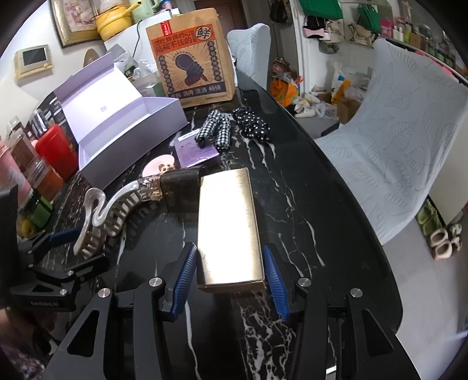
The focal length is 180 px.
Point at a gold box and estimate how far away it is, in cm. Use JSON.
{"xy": [228, 225], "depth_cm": 12.5}
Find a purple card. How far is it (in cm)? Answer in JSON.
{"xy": [196, 152], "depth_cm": 23.2}
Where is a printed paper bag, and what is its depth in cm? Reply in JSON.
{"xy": [190, 55], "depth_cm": 28.5}
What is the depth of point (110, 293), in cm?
6.1
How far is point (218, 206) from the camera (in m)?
0.137
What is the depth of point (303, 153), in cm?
21.8
